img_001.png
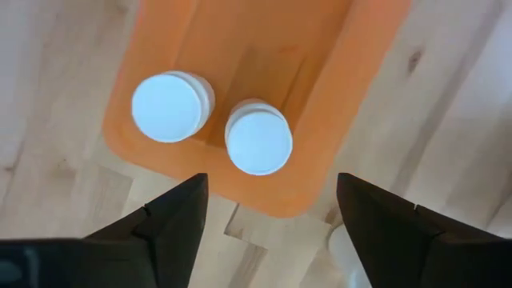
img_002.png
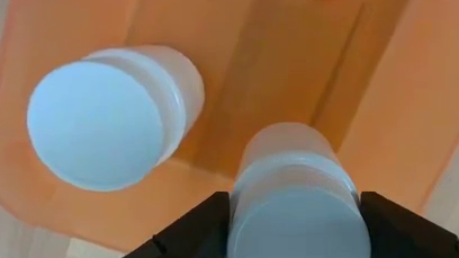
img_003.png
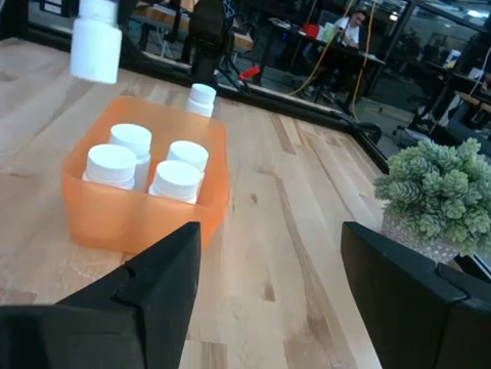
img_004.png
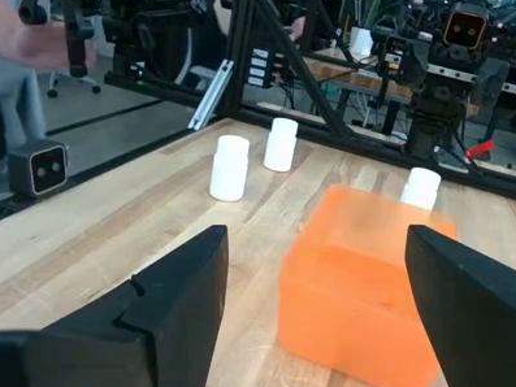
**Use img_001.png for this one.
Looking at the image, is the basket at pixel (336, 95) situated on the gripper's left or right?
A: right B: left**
A

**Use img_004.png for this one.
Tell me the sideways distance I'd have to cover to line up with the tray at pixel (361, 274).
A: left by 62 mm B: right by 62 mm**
B

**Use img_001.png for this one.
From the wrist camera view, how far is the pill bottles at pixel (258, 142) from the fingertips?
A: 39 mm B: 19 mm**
A

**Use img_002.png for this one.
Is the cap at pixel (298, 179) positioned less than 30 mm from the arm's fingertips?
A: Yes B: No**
A

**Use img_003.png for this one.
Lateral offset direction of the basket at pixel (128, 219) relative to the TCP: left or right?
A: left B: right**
A

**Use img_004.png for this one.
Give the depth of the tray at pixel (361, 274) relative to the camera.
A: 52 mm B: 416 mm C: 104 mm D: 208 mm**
B

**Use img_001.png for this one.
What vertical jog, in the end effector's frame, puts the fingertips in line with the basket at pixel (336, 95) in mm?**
Up by 18 mm

